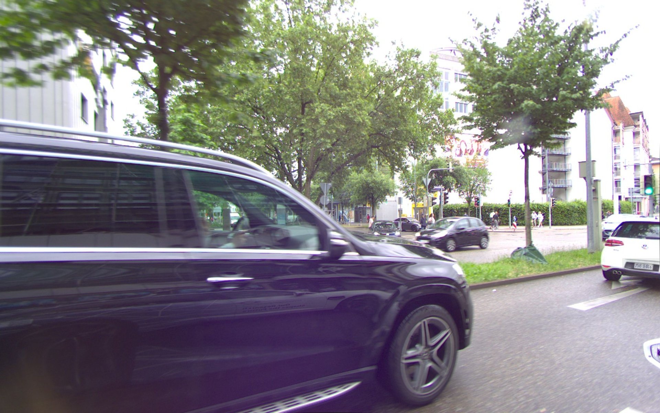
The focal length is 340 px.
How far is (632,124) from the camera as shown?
61311mm

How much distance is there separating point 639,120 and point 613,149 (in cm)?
876

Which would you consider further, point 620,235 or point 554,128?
point 554,128

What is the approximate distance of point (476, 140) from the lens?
9917mm

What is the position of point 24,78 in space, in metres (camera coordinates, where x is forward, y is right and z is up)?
(3.91, -3.56, 1.45)

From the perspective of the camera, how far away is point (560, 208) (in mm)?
39290

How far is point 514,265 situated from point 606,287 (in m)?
1.81

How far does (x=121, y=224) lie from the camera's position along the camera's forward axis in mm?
1670

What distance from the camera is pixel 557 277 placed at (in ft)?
25.6

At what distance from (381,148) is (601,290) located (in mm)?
26490

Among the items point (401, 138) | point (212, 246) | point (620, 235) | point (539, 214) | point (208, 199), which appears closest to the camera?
point (208, 199)

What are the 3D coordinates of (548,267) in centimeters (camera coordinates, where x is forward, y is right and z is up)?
(835, 531, -140)

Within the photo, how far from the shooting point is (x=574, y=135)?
62.5 m

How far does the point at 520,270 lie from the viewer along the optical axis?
807 centimetres

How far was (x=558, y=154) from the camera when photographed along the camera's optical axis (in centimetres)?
6510

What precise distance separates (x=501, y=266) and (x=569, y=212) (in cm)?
3956

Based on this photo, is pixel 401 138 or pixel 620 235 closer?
pixel 620 235

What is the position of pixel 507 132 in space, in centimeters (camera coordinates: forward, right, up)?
(1045, 539, 226)

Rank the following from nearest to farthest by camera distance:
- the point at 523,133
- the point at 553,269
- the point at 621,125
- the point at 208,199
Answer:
1. the point at 208,199
2. the point at 553,269
3. the point at 523,133
4. the point at 621,125

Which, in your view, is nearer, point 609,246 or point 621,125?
point 609,246

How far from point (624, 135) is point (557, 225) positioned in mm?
41562

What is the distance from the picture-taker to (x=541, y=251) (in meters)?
10.4

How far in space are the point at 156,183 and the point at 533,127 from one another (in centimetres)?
863
